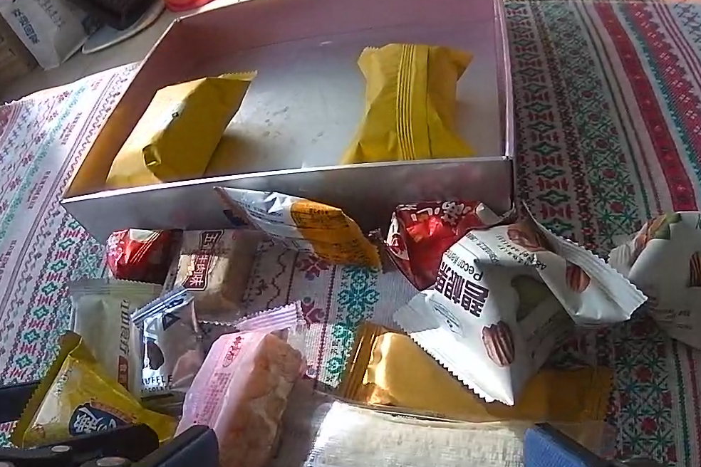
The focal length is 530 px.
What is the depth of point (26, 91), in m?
1.24
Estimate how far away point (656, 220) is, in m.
0.17
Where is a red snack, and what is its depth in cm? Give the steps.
Location: (419, 233)
Endpoints: (396, 264), (460, 202)
Size in the image = sqrt((460 - 396)**2 + (264 - 202)**2) = 89 px
Actual size ~ 3.7 cm
Depth = focal length * actual size / size in the image = 530 * 3.7 / 89 = 22.0 cm
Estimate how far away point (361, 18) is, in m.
0.34
